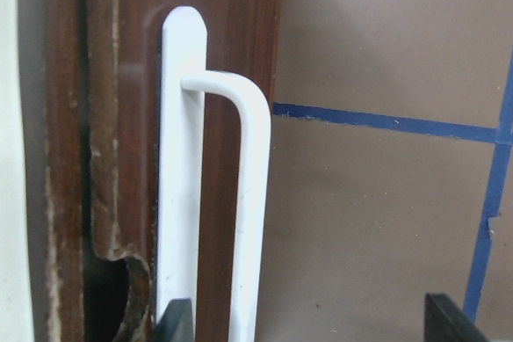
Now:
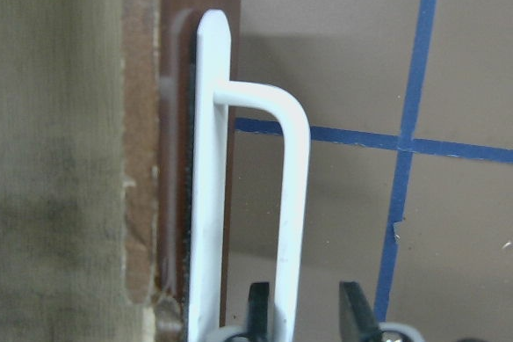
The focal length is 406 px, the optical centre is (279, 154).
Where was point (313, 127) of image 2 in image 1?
[404, 118]
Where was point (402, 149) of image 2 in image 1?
[500, 143]
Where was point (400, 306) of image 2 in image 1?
[492, 303]
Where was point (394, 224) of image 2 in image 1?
[489, 219]
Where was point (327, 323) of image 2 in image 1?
[413, 317]
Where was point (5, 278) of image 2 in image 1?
hidden
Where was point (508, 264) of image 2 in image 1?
out of view
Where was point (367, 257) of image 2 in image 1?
[458, 252]
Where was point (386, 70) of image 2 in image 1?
[486, 60]
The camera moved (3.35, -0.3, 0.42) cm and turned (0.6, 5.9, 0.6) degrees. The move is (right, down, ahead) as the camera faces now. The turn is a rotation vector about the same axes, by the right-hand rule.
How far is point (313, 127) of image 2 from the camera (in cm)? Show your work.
In image 1: (404, 118)
Lens distortion: small
Corrected for the turn = (404, 118) rotated by (-0.6, -5.9, -0.6) degrees = (359, 122)
Parallax in x = 359 - 313 = 46 px
Pixels from centre = 359 - 279 = 80 px
Depth = (focal length × move right - pixels from centre × move ahead) / parallax = (406 × 3.35 - 80 × 0.42) / 46 = (1360.1 - 33.6) / 46 = 1326.5 / 46 = 28.8 cm
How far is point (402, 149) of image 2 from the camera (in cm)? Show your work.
In image 1: (500, 143)
Lens distortion: small
Corrected for the turn = (500, 143) rotated by (-0.6, -5.9, -0.6) degrees = (448, 146)
Parallax in x = 448 - 402 = 46 px
Pixels from centre = 448 - 279 = 169 px
Depth = (focal length × move right - pixels from centre × move ahead) / parallax = (406 × 3.35 - 169 × 0.42) / 46 = (1360.1 - 70.98) / 46 = 1289.12 / 46 = 28.0 cm
